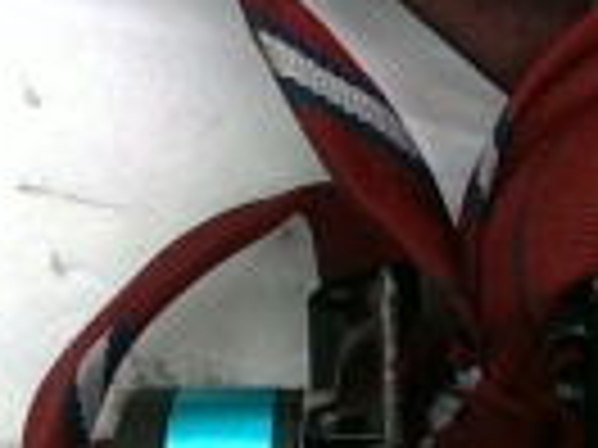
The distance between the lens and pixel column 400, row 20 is 114 mm.
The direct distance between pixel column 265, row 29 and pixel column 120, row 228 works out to 37 mm.
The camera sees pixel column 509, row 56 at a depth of 90 mm.
